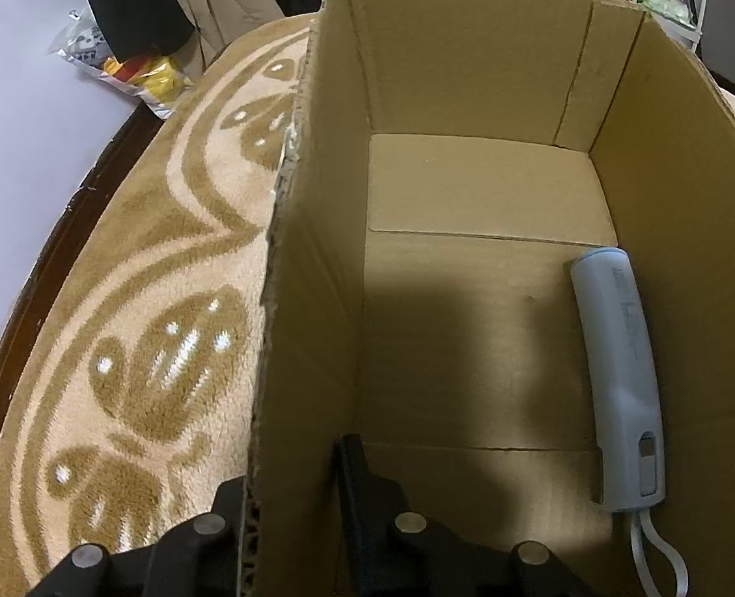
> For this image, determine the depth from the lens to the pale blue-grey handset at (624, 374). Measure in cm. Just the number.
13.7
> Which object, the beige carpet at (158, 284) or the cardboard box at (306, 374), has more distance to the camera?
beige carpet
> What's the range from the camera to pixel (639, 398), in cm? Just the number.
13.0
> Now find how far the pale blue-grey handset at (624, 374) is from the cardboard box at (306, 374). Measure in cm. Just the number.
12.8
